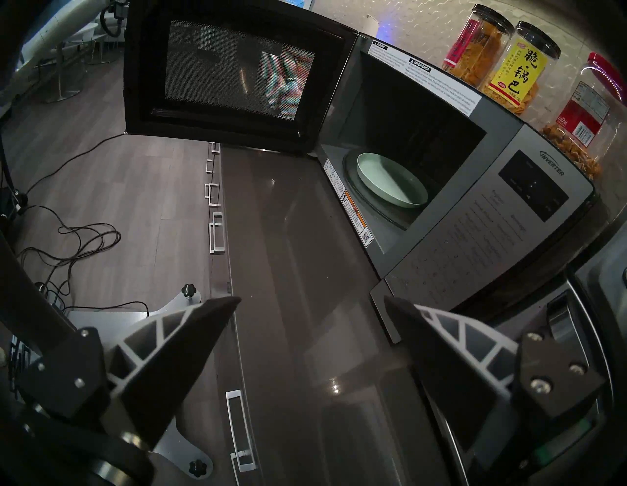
| the surface at (269,287) → the surface at (246,71) length | 0.413 m. |
| extra depth of the surface at (322,92) over the surface at (211,336) | 0.407 m. |
| dist the surface at (211,336) to the surface at (137,151) | 2.144 m. |
| depth order the surface at (137,151) vs the surface at (246,71) - farther | The surface at (137,151). |
| the surface at (210,117) camera range | 0.473 m. |
| the surface at (269,287) z distance from camera | 0.334 m. |
| the surface at (145,384) distance from viewpoint | 0.057 m. |
